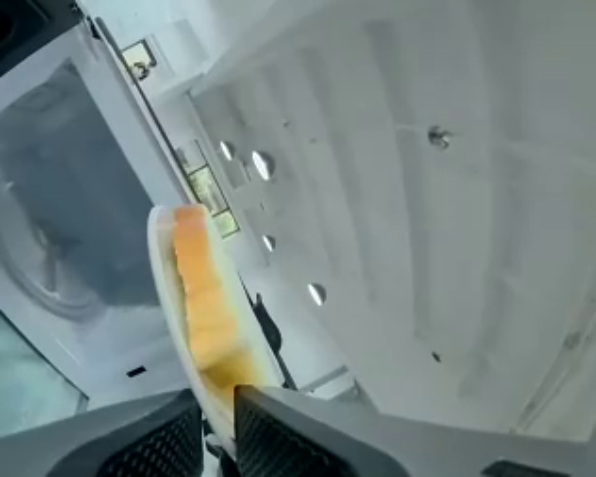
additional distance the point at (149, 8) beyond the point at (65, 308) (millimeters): 3017
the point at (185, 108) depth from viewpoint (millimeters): 5303
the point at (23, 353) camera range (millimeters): 198
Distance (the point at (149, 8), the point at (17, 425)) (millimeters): 5168
